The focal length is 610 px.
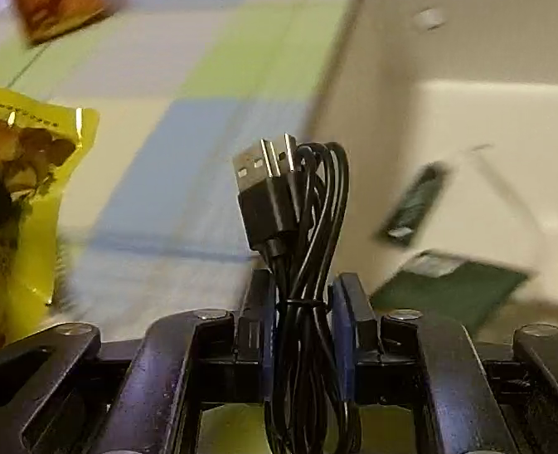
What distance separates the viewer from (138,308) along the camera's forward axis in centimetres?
39.8

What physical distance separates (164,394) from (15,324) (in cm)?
18.2

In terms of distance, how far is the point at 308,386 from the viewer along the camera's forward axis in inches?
4.70

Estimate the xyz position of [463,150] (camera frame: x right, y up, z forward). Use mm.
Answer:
(136, 54, 443)

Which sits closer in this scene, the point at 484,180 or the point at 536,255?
the point at 536,255

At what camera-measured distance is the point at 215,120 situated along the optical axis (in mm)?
520

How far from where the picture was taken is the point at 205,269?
412mm

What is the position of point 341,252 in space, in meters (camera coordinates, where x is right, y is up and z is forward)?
(0.040, -0.017, 0.398)

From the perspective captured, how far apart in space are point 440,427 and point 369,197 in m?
0.363

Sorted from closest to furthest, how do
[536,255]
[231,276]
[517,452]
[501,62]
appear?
1. [517,452]
2. [536,255]
3. [231,276]
4. [501,62]

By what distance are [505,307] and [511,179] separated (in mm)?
144

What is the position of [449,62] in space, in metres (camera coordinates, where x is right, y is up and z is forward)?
(0.141, 0.133, 0.485)

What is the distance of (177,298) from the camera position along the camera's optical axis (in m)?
0.399

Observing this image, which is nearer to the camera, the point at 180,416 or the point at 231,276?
the point at 180,416

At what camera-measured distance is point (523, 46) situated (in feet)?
1.490

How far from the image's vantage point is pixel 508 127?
45.0 centimetres

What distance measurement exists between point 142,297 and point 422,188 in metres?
0.203

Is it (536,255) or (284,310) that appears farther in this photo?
(536,255)

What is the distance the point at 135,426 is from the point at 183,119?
0.482 metres

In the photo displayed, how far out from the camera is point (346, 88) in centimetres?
37.1

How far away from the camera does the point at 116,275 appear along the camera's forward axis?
1.383ft

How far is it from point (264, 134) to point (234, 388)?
1.362 feet

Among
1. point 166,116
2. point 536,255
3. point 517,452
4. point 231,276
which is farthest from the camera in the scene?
point 166,116
